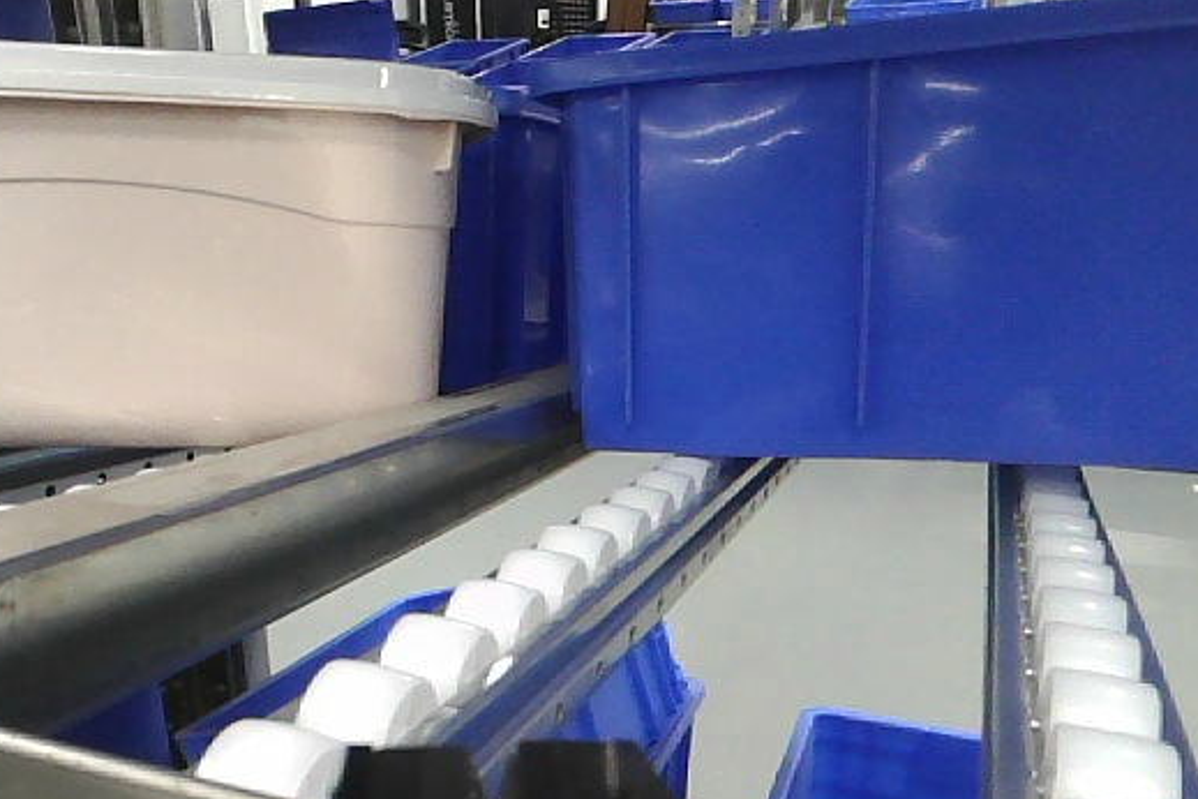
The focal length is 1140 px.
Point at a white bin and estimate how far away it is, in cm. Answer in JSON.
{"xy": [93, 259], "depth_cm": 45.2}
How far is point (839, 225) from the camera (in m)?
0.47
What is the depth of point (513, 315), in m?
0.69
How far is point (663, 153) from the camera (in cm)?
49.3
